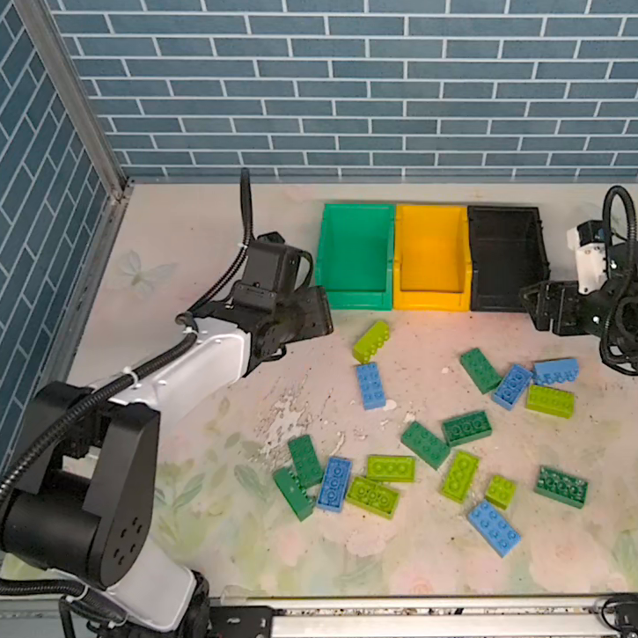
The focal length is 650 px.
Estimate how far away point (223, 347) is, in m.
0.61
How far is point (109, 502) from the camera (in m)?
0.45
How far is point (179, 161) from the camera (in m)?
1.24
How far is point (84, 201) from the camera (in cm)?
118.0
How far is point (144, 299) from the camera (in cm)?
106.4
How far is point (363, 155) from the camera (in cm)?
123.0
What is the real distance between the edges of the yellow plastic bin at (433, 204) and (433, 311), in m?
0.19
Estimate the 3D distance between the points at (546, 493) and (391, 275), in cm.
38.0
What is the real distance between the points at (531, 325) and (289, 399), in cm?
37.1
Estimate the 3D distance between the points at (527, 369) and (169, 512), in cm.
53.5
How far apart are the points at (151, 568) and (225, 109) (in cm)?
77.4
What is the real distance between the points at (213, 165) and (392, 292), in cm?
47.8
